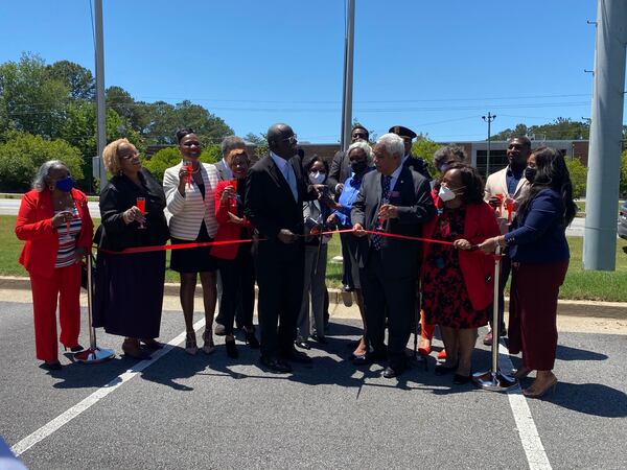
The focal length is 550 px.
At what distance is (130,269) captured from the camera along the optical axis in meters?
5.12

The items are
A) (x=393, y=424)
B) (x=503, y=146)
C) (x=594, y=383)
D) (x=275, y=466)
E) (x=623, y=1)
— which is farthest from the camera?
(x=503, y=146)

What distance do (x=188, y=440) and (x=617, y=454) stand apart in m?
2.75

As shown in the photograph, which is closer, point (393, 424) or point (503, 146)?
point (393, 424)

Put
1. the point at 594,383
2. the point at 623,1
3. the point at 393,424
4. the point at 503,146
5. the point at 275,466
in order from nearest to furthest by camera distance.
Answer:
the point at 275,466, the point at 393,424, the point at 594,383, the point at 623,1, the point at 503,146

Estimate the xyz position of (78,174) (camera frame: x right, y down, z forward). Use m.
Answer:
(-23.43, -6.00, 54.94)

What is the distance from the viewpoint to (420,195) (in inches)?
187

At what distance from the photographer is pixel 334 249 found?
1242cm

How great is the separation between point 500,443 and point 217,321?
3071mm

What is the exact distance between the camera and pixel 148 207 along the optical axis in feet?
16.7

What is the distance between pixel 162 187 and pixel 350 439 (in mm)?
3000

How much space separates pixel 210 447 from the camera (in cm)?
357

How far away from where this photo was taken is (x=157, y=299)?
524 cm

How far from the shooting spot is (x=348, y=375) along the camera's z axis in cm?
496

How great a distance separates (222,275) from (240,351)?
0.82 m

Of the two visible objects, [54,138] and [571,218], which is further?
[54,138]

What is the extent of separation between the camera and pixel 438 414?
4.11 m

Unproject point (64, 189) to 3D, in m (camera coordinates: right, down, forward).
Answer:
(-2.20, -0.40, 4.85)

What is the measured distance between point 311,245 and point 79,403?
2570mm

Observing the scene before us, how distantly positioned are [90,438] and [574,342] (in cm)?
476

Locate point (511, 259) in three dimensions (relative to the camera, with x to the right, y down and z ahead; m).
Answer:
(1.63, 0.20, 4.52)

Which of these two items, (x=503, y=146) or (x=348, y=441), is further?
(x=503, y=146)

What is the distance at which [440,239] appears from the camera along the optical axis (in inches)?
187
